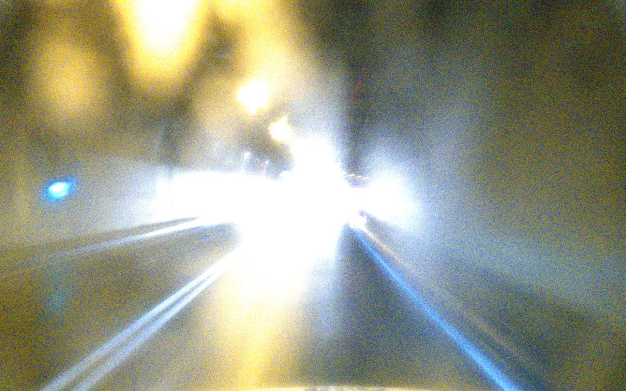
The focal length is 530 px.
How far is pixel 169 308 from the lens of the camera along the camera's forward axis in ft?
23.1

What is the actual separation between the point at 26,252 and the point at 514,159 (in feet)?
36.1

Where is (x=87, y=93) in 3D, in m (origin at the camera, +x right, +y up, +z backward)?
(-6.75, 2.76, -15.42)

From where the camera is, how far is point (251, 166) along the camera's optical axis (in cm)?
4647

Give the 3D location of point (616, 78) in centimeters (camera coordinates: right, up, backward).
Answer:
(326, 119, -577)

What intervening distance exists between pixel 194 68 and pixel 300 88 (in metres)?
4.49

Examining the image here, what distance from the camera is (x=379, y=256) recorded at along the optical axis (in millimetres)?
12911

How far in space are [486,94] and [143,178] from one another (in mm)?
15468

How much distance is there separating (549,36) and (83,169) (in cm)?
1402

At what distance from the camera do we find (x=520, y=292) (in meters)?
7.38

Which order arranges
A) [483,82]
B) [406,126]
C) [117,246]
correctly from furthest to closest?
[406,126] → [117,246] → [483,82]

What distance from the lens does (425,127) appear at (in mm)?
15479

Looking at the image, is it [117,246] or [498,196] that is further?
[117,246]

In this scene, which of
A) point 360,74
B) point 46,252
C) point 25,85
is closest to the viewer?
point 25,85

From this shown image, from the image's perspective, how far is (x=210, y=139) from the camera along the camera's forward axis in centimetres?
3115

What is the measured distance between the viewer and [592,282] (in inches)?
240

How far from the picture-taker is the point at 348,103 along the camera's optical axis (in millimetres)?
22007

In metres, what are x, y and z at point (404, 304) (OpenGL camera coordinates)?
(1.20, -1.49, -7.33)

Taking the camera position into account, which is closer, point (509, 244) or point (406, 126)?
point (509, 244)

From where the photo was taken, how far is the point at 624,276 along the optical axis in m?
5.45

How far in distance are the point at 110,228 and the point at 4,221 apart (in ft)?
18.6

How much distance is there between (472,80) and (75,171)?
1164 centimetres

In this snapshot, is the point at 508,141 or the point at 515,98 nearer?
the point at 515,98
